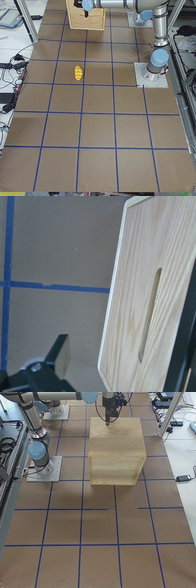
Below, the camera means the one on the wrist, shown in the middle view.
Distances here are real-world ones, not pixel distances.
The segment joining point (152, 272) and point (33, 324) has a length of 23.0 centimetres.
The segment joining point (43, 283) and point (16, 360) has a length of 14.7 centimetres.
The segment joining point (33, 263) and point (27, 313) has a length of 8.7 centimetres.
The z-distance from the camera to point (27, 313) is 34.1 centimetres.
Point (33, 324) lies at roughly 34.8 centimetres from the camera.
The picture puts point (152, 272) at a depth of 23.2 centimetres.
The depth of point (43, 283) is 33.6 centimetres.
